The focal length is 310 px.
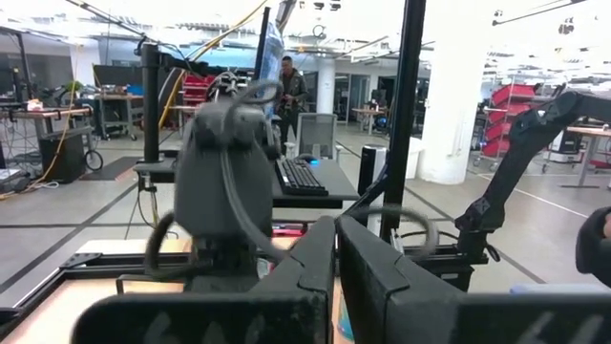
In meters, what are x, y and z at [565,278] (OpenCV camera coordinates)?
(1.964, 0.790, 2.335)

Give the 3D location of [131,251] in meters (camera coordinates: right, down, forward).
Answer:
(-0.442, 0.192, 0.767)

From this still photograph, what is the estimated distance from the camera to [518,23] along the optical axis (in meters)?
4.713

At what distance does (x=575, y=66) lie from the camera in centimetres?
467.3

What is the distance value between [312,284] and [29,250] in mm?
3150

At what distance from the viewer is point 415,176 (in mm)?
4543

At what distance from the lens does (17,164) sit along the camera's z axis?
384.3 cm

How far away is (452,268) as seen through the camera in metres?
0.798

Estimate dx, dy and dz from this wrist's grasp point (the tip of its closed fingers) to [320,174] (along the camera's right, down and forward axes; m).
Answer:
(0.042, -0.021, 1.234)

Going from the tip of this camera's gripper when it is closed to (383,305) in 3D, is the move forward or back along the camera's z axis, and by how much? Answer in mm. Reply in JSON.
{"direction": "back", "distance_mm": 49}

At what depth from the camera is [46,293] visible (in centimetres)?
60.3

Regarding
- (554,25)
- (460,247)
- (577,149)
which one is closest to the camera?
(460,247)

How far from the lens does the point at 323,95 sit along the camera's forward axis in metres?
5.120

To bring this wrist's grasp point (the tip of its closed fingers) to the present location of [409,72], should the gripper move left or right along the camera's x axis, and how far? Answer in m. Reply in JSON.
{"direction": "right", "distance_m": 0.200}

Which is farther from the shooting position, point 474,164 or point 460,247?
point 474,164

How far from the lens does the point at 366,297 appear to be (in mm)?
71

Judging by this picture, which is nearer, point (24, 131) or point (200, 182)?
point (200, 182)

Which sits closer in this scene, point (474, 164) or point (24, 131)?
point (24, 131)

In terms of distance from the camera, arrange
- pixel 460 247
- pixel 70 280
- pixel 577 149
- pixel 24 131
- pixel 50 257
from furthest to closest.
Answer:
pixel 577 149 → pixel 24 131 → pixel 50 257 → pixel 460 247 → pixel 70 280

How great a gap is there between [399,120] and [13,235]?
3.278m

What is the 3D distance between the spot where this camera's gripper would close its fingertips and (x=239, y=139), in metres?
0.115

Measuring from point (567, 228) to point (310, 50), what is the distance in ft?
13.478

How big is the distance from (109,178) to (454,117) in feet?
15.332

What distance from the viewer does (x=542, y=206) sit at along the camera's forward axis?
384.4 cm

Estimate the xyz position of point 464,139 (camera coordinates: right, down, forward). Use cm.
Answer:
(211.4, -47.2, 416.7)

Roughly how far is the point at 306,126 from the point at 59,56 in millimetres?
4371

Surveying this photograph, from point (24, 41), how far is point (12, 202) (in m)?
2.507
